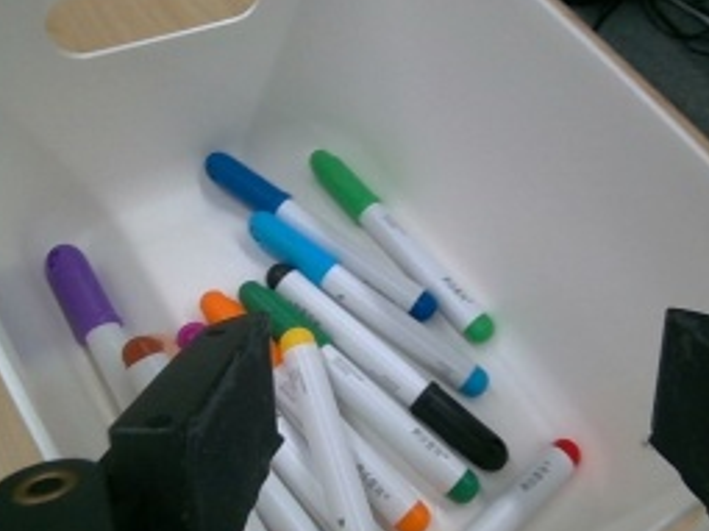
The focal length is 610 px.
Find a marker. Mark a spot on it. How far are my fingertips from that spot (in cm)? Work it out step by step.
Where the fingertips would meet: at (460, 352), depth ≈ 11.2 cm
Marker: at (465, 312), depth ≈ 28.8 cm
Ahead = object depth − fingertip depth = 28.8 − 11.2 = 17.6 cm
Right of the fingertips ≈ 1.6 cm
Down from the fingertips ≈ -0.6 cm
Total distance = √(ahead² + right² + down²) = √(17.6² + 1.6² + (-0.6)²) = 17.7 cm
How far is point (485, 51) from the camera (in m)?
0.23
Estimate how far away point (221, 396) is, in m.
0.07
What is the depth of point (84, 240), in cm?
27.4
